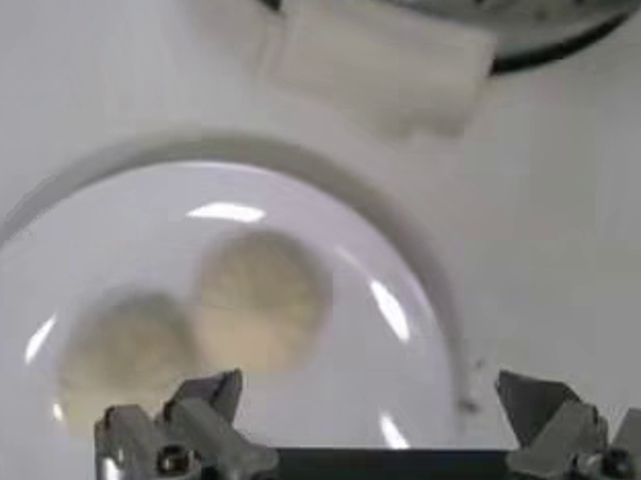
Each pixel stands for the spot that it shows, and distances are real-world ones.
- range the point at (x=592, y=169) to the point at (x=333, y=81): 294 mm.
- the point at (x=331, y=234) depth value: 428 mm.
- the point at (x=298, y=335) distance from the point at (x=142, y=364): 96 mm.
